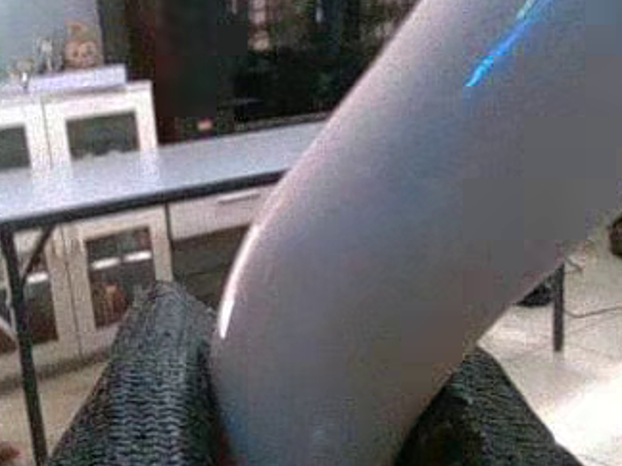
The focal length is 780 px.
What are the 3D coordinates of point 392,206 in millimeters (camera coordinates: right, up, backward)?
(6, 2, -63)

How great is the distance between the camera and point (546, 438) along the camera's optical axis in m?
0.071

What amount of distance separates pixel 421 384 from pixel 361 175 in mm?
19

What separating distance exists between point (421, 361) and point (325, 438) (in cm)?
1.1

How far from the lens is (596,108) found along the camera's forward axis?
0.062m

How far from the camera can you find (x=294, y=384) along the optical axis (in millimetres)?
68

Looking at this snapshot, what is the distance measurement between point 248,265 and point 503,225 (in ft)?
0.074

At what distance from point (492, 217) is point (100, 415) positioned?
0.119 ft

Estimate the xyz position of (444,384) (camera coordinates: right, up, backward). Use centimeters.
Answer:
(1.2, -1.4, -7.5)

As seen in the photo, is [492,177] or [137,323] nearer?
[492,177]

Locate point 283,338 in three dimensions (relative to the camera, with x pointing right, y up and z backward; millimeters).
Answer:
(-2, -9, -68)

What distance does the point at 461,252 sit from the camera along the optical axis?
63 mm

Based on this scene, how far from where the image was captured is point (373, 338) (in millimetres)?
65

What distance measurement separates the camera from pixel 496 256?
0.210 feet

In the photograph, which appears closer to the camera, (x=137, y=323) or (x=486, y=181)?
(x=486, y=181)

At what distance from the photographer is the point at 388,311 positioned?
0.064 meters

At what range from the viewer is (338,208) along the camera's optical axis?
0.065 meters

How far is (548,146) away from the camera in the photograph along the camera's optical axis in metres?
0.062

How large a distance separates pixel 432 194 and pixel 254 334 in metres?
0.020
